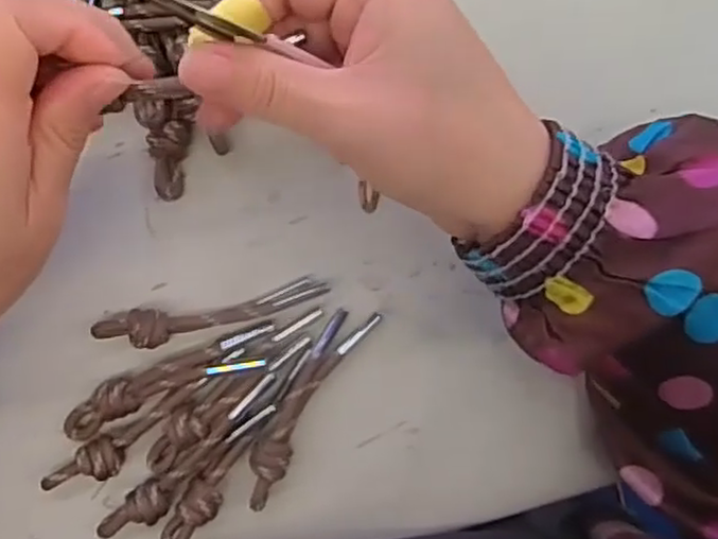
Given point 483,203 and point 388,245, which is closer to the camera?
point 483,203

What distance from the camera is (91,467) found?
28.0 centimetres

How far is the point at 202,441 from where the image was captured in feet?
0.946

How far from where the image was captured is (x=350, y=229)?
1.027ft

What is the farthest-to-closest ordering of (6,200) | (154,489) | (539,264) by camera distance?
(154,489) → (539,264) → (6,200)

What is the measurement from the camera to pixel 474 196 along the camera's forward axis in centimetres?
22.7

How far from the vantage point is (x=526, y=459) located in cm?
31.0

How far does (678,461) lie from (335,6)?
8.07 inches

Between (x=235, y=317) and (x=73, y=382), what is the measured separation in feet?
0.235

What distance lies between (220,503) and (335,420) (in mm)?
58

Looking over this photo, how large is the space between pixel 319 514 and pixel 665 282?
16.6 centimetres

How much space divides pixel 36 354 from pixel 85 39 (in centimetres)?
14.2

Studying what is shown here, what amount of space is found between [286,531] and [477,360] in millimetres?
106

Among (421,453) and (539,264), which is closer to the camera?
(539,264)

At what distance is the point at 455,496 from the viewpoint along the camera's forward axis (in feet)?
1.027

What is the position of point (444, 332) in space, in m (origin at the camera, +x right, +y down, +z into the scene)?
(0.036, 0.027, 0.316)

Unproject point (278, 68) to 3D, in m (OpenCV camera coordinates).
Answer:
(-0.024, -0.059, 0.216)

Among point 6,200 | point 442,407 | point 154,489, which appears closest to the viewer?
point 6,200

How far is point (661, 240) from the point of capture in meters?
0.227

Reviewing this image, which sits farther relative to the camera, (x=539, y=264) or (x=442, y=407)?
(x=442, y=407)

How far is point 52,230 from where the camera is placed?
0.744 feet

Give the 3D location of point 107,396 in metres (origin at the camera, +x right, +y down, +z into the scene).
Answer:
(-0.098, 0.049, 0.282)

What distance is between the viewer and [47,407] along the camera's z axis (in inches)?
11.54
